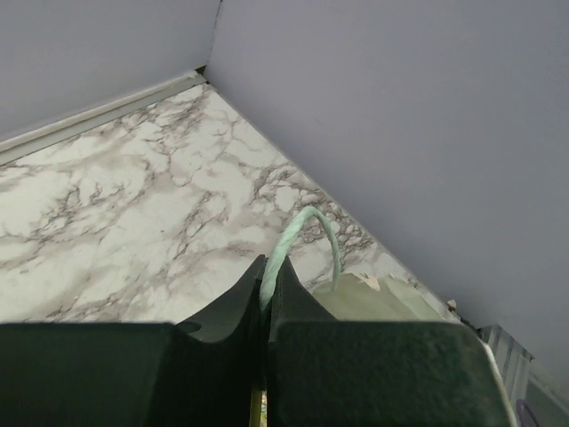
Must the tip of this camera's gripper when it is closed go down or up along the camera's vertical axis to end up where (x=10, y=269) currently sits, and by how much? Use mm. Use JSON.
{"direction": "down", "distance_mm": 38}

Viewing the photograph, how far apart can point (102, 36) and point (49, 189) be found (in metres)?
0.216

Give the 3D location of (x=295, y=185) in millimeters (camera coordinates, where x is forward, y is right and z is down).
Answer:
(620, 14, -58)

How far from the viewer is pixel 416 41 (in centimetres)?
45.6

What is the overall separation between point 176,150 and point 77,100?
156 millimetres

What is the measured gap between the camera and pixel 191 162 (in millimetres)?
555

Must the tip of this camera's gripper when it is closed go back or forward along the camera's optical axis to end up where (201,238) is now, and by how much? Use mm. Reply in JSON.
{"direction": "forward", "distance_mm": 346}

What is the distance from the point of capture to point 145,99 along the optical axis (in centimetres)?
58.5

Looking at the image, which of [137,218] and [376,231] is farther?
[376,231]

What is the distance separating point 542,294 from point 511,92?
1.064ft

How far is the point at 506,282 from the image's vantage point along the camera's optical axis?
0.569 meters

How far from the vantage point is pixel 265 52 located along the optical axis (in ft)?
1.983

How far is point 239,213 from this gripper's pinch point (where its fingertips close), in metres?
0.400

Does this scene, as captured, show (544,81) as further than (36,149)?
No

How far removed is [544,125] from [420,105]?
15.4 cm

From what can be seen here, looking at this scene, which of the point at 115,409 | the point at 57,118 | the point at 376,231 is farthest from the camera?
the point at 376,231

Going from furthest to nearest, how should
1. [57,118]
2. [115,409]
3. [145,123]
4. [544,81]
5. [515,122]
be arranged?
[145,123], [57,118], [515,122], [544,81], [115,409]

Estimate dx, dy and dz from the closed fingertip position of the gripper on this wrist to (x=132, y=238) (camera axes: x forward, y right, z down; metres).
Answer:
(0.307, -0.196, 0.009)

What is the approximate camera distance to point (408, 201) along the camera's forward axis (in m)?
0.593

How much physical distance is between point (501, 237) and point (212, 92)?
1.816ft

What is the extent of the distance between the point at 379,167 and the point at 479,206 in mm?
166

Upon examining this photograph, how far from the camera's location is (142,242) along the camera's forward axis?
0.459 m

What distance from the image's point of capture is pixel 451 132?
49.3 centimetres

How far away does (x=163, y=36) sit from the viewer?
1.802 feet

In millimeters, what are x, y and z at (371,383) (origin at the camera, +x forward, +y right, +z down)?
(30, 7, 14)

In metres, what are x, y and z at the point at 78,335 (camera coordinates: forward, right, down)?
(0.033, -0.020, 0.011)

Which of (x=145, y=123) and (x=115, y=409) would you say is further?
(x=145, y=123)
